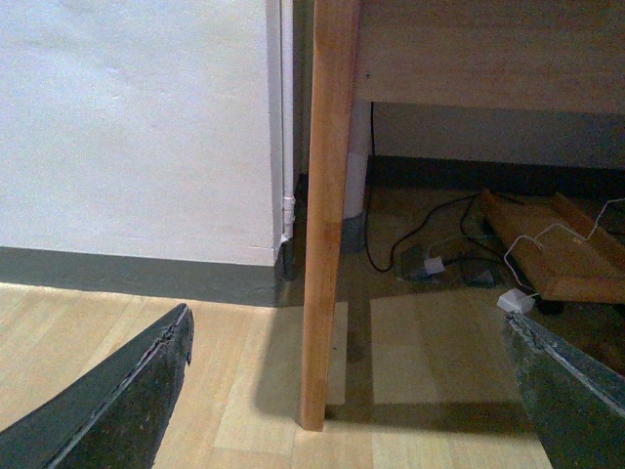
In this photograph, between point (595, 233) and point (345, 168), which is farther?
point (595, 233)

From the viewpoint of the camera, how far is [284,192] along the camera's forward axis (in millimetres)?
811

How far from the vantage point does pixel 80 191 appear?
0.740m

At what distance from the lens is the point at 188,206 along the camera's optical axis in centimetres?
74.4

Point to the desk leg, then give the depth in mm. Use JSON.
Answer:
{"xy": [328, 215], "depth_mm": 392}

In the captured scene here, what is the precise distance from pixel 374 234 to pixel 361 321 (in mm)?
368

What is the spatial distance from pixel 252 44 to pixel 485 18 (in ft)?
1.249

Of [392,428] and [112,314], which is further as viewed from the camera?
[112,314]

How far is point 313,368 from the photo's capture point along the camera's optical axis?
1.708ft

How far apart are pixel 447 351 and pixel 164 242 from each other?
0.615 m

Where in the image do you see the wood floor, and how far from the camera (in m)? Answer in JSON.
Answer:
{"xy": [98, 331], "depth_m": 0.797}

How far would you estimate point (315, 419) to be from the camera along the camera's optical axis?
22.69 inches

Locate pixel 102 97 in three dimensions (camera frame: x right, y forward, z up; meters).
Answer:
(-0.349, 0.642, 0.237)

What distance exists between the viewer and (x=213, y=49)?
0.595m

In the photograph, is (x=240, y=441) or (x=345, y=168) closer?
(x=345, y=168)

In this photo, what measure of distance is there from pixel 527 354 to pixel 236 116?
629 millimetres

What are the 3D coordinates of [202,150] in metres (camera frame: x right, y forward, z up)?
(-0.192, 0.683, 0.156)

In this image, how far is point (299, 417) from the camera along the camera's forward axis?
2.126 feet

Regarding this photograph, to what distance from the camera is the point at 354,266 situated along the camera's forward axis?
40.05 inches
